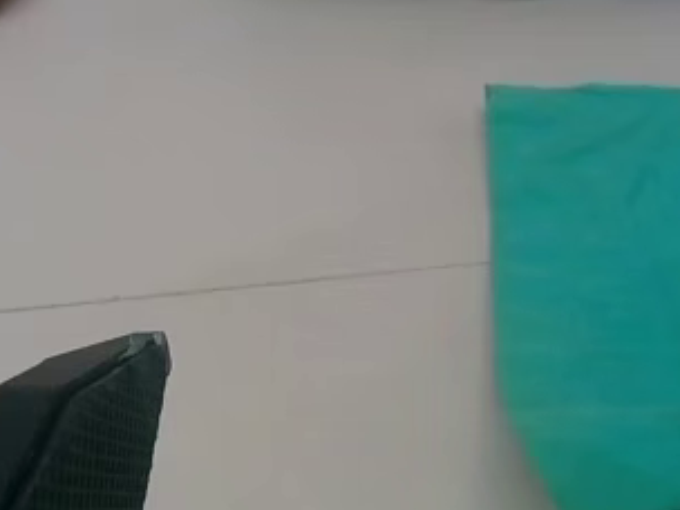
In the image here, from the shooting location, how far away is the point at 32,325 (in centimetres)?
28.0

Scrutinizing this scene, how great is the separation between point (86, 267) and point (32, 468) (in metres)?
0.242

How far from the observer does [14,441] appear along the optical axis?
73 millimetres

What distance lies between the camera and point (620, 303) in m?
0.241

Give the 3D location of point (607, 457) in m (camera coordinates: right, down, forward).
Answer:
(0.054, 0.041, 0.173)

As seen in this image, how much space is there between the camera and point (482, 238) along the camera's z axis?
0.963 ft

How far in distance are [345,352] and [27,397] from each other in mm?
176

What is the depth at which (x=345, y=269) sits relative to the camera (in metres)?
0.287

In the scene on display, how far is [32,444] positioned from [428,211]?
247 mm

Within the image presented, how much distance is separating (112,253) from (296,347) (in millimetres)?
88

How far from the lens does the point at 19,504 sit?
0.067 m

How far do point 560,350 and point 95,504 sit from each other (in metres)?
0.166

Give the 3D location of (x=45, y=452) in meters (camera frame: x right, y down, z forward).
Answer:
(-0.024, 0.016, 0.072)

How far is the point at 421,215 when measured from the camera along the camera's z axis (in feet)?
1.017

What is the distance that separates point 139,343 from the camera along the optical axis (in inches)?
3.90

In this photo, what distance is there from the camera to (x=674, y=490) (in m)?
0.166

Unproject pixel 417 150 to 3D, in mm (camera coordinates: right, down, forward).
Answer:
(31, -41, 350)
